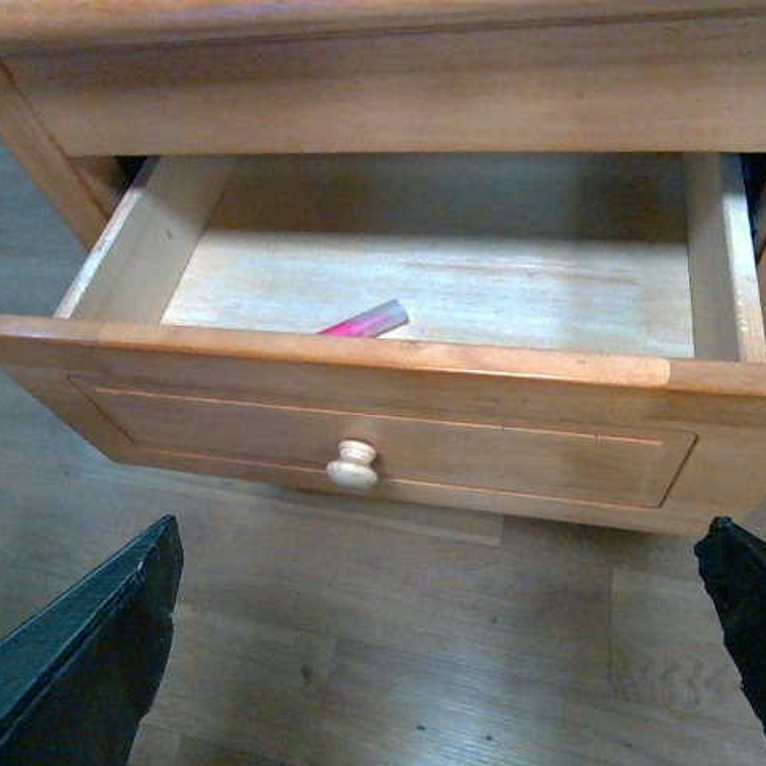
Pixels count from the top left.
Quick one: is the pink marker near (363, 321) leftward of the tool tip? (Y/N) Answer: Y
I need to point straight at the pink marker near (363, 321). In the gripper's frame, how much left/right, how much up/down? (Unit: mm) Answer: left 17 millimeters and down 86 millimeters
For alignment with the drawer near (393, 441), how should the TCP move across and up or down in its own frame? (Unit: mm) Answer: left 1 millimeter and down 99 millimeters
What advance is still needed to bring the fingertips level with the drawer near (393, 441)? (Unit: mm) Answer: around 170 millimeters
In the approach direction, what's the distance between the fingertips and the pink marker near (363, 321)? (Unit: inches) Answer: around 11 inches
